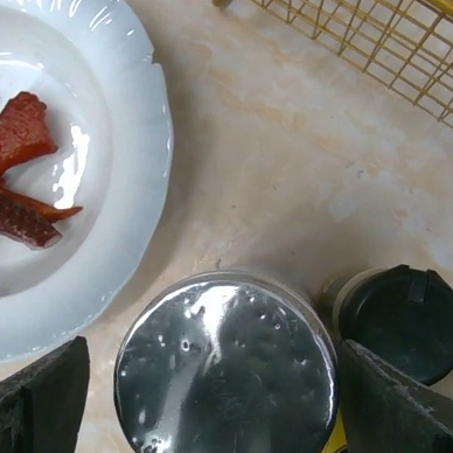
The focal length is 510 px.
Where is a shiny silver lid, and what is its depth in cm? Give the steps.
Pixel: (225, 382)
Edges: (113, 384), (337, 384)
Size in the image = 337 − 113 = 224 px
Physical size ≈ 5.6 cm
Distance from the camera = focal length × physical size ÷ size in the image = 510 × 5.6 ÷ 224 = 12.8 cm
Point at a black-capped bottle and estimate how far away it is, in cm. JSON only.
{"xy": [404, 320], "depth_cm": 16.5}
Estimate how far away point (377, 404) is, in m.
0.109
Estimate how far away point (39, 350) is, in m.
0.246
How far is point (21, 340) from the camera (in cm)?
24.6
